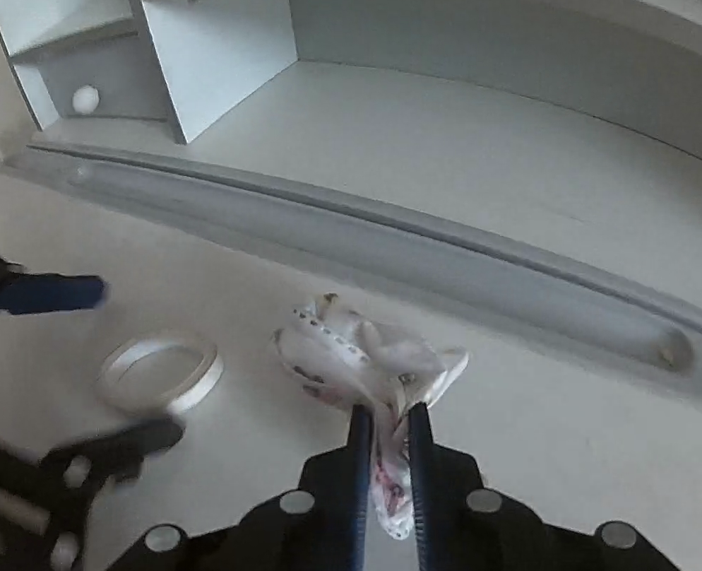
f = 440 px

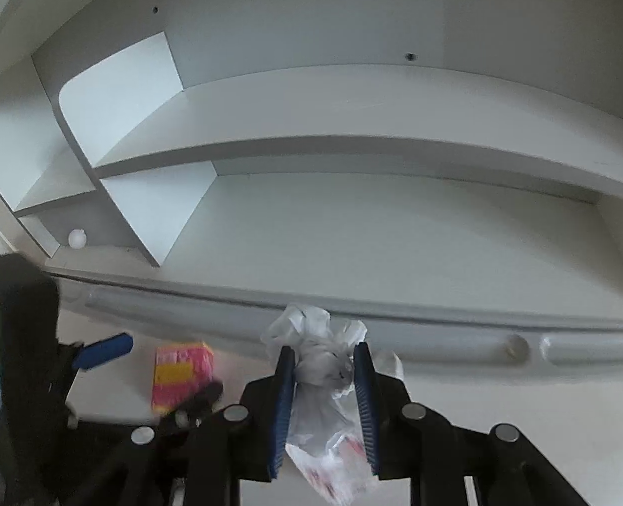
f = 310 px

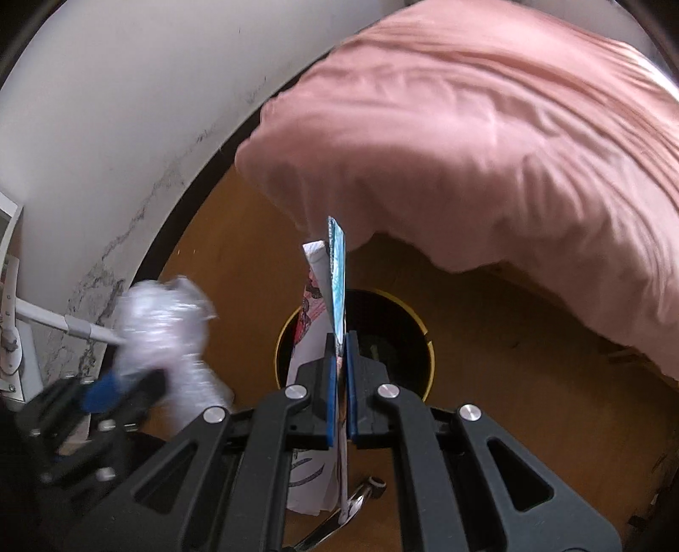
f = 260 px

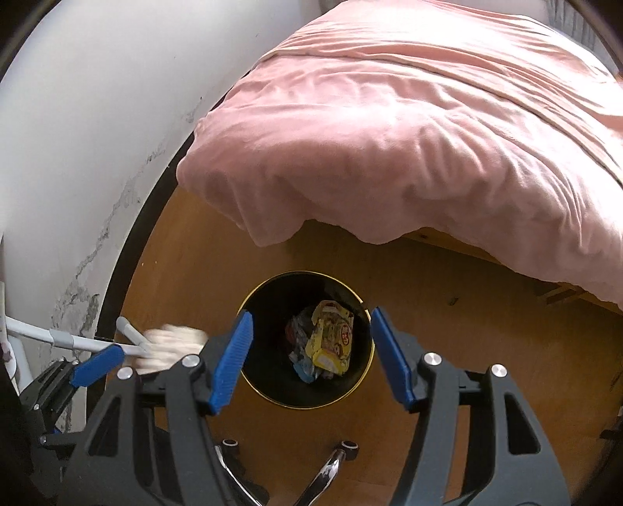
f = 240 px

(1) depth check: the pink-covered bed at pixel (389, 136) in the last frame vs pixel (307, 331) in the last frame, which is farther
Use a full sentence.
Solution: Comparing how far the pink-covered bed at pixel (389, 136) in the last frame and pixel (307, 331) in the last frame are from the camera, the farther is pixel (307, 331) in the last frame.
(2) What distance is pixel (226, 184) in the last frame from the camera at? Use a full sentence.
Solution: Along the camera's viewing axis, pixel (226, 184) in the last frame is 33.9 centimeters out.
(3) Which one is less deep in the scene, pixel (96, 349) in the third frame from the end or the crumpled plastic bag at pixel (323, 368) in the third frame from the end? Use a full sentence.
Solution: Comparing pixel (96, 349) in the third frame from the end with the crumpled plastic bag at pixel (323, 368) in the third frame from the end, the nearer to the camera is the crumpled plastic bag at pixel (323, 368) in the third frame from the end.
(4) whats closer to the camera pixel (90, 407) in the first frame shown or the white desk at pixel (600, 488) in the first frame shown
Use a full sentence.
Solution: Weighing pixel (90, 407) in the first frame shown against the white desk at pixel (600, 488) in the first frame shown for camera distance, the nearer is the white desk at pixel (600, 488) in the first frame shown.
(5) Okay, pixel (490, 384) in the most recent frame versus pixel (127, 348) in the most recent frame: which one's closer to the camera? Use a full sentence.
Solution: Between pixel (490, 384) in the most recent frame and pixel (127, 348) in the most recent frame, the one that comes first in depth is pixel (490, 384) in the most recent frame.
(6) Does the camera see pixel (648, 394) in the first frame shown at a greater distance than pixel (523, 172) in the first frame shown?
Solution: no
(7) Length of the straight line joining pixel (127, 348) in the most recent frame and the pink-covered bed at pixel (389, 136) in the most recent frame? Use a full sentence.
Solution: distance from pixel (127, 348) in the most recent frame to the pink-covered bed at pixel (389, 136) in the most recent frame is roughly 84.4 centimeters
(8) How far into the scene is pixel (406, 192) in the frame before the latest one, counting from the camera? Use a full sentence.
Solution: The distance from the camera to pixel (406, 192) in the frame before the latest one is 26.8 centimeters.
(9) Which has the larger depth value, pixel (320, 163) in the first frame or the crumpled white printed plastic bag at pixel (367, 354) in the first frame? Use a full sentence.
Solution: Comparing the crumpled white printed plastic bag at pixel (367, 354) in the first frame and pixel (320, 163) in the first frame, the more distant object is pixel (320, 163) in the first frame.
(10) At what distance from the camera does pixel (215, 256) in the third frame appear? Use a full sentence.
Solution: Pixel (215, 256) in the third frame is at a depth of 80.6 centimeters.
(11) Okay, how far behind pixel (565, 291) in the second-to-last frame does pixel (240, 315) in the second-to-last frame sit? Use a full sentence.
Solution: Along the optical axis, pixel (240, 315) in the second-to-last frame is offset behind pixel (565, 291) in the second-to-last frame by 41.4 centimeters.
